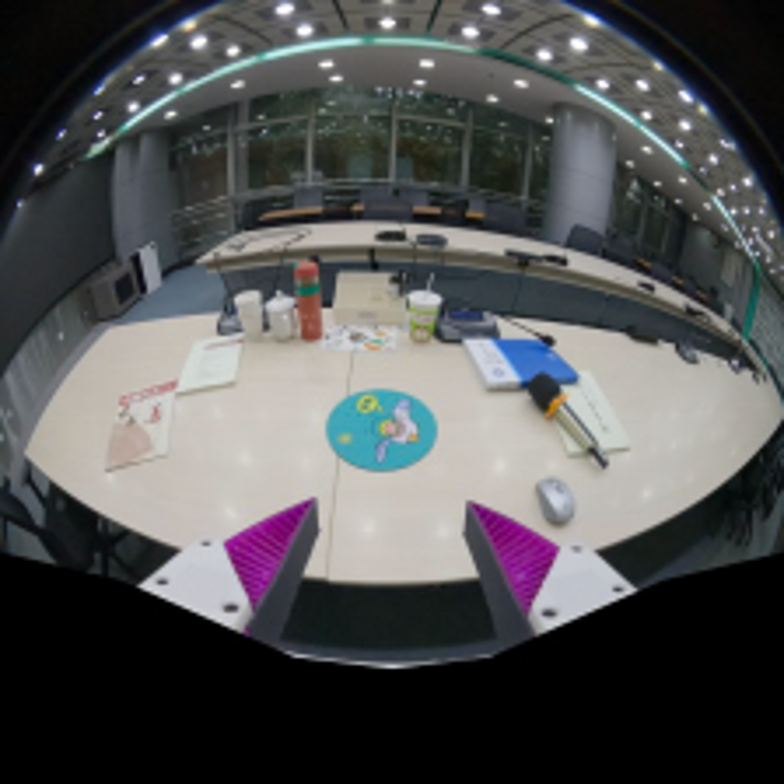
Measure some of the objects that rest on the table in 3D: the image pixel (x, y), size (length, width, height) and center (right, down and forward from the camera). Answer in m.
silver computer mouse: [554, 498], [0.083, 0.053, 0.036], [0.287, 0.194, 0.465] m

